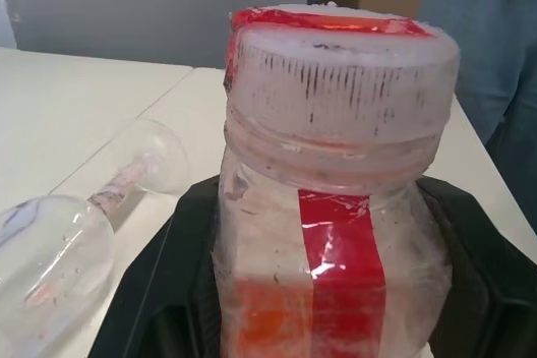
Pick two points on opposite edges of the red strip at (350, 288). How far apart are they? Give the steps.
Physical size ≈ 1.1 cm
Opposite edges: (313, 291), (384, 287)
Size in pixels = √((384 − 313)² + (291 − 287)²) = 71 px
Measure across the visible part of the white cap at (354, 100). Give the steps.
Physical size ≈ 3.5 cm
Opposite edges: (231, 83), (448, 114)
Size in pixels = √((448 − 231)² + (114 − 83)²) = 219 px
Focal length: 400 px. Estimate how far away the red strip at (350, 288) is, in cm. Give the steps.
Depth = focal length × physical size / size in pixels = 400 × 1.1 / 71 = 6.2 cm
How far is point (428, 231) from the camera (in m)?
0.071
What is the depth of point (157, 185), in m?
0.338
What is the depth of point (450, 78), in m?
0.061
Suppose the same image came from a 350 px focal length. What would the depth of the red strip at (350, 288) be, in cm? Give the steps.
Depth = focal length × physical size / size in pixels = 350 × 1.1 / 71 = 5.4 cm
